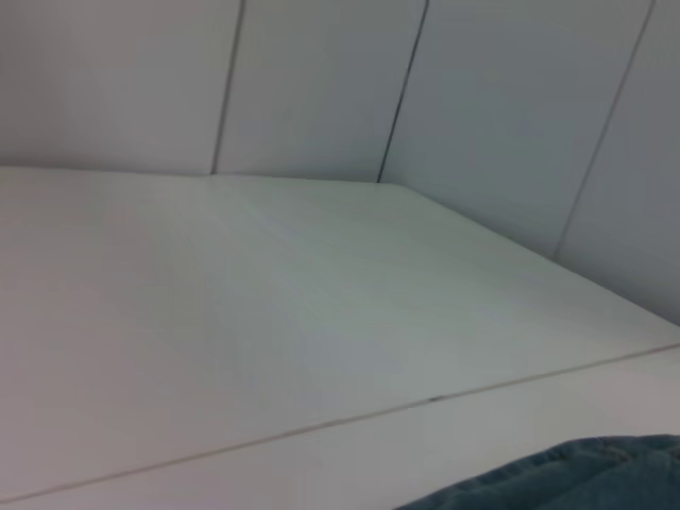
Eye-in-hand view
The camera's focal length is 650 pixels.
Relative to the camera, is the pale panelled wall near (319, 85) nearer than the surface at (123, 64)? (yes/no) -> no
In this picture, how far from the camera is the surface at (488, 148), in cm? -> Roughly 108.2cm.
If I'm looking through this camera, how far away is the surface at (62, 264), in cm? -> That's 59.1cm.
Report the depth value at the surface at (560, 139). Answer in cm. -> Looks like 98.9cm.
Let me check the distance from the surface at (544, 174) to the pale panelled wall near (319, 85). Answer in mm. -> It comes to 381mm.
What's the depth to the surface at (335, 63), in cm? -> The depth is 104.4cm.
